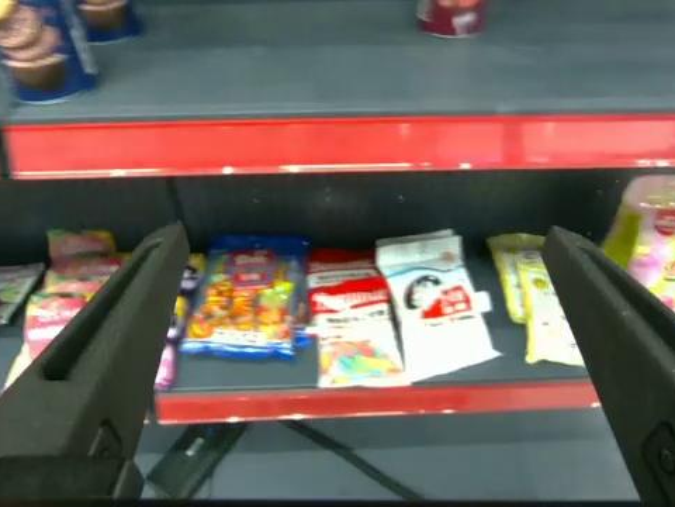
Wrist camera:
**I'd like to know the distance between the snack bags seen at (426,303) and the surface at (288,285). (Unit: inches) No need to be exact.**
8 in

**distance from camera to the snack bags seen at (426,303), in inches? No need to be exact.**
27 in

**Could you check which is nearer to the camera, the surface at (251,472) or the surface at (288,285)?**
the surface at (288,285)

